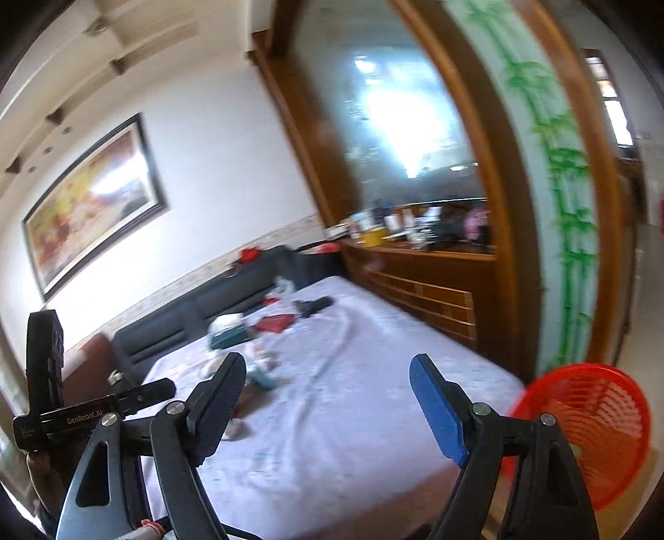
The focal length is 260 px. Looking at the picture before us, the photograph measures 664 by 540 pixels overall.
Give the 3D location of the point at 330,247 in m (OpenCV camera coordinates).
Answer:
(0.022, -0.271, 1.702)

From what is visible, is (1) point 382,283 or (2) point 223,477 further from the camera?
(1) point 382,283

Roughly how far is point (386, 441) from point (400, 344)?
22.8 centimetres

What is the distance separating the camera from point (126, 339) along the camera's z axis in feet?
5.396

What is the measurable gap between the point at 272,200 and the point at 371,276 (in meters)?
1.241

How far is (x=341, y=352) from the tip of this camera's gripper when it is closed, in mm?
440

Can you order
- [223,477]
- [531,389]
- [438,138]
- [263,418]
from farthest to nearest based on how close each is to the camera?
[438,138] > [263,418] > [223,477] > [531,389]

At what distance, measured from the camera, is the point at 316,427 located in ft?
1.220

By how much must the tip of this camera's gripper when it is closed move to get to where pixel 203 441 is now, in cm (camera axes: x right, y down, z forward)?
(-4.4, 1.7, -5.9)

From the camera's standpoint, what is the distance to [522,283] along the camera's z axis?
0.461 meters

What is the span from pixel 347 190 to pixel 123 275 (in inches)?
78.72

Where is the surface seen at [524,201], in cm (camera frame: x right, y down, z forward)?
(43.7, -19.2, 41.5)

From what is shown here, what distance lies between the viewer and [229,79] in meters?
1.595

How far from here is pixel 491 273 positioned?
0.506m

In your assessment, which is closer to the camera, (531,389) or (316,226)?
(531,389)

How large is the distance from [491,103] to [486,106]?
0.029 meters

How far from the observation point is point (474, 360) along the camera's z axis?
0.361 metres

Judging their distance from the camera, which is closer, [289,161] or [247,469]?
[247,469]

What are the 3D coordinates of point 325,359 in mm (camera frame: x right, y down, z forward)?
(-3, 159, 552)

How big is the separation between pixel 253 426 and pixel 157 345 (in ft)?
5.717

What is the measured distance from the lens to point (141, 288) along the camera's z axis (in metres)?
1.804

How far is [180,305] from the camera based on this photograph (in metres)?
1.753

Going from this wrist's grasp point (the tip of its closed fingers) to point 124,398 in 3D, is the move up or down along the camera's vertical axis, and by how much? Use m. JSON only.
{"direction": "down", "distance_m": 0.066}

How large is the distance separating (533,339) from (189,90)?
284.1cm

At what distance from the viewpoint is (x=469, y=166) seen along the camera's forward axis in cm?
56.4

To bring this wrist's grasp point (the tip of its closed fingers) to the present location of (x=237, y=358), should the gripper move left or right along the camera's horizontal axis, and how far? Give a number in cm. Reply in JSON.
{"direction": "left", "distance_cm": 4.3}

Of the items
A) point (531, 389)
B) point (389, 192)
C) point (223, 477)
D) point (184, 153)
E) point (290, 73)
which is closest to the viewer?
point (531, 389)
